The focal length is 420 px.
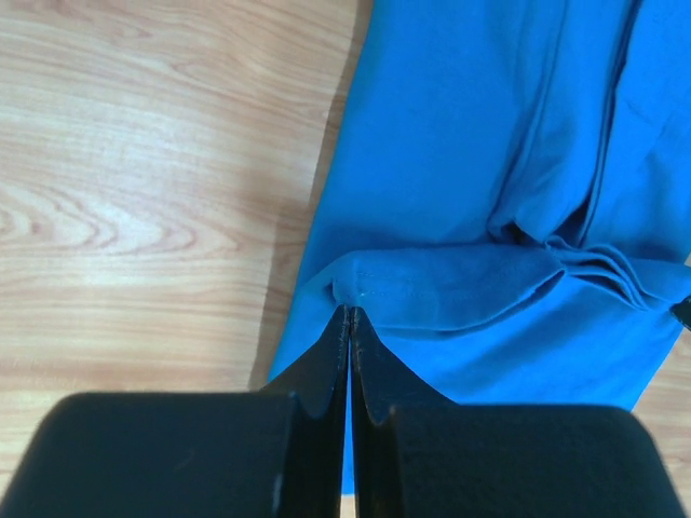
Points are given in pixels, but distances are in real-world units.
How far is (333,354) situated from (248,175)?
9.5 centimetres

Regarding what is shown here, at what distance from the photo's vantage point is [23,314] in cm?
16.8

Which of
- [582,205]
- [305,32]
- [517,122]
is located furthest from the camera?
[582,205]

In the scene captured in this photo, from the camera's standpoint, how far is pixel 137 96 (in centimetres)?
14.6

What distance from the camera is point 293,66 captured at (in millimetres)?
154

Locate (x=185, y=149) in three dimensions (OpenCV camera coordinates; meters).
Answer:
(-0.063, -0.042, 0.158)

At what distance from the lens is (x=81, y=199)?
0.156 meters

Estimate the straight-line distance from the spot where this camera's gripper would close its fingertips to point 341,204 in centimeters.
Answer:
5.0

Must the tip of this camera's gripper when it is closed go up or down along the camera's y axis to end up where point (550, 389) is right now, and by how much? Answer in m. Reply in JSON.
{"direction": "down", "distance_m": 0.050}

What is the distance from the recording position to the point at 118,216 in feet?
0.530

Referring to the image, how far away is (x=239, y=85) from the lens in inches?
6.01

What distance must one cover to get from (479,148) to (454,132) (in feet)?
0.046

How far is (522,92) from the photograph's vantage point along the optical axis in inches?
6.61

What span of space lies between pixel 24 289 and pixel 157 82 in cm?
9.8

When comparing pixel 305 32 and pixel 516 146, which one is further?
pixel 516 146

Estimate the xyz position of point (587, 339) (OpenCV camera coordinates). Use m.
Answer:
(0.123, 0.040, 0.218)

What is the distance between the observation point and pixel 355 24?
153 mm

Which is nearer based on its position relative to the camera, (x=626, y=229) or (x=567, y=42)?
(x=567, y=42)

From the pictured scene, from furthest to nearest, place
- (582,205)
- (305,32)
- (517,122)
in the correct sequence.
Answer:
(582,205) → (517,122) → (305,32)

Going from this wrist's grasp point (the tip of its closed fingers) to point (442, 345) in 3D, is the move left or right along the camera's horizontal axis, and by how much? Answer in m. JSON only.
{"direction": "right", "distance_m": 0.044}

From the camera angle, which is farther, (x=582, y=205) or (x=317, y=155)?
(x=582, y=205)

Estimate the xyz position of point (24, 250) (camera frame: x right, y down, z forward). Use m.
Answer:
(-0.125, -0.004, 0.159)

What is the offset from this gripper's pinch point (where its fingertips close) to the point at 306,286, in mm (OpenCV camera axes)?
(-19, -10, 29)

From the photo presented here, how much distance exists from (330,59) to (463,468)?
0.156m

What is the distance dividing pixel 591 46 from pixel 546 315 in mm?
123

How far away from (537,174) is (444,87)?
0.054m

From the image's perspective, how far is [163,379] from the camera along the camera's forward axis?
0.197m
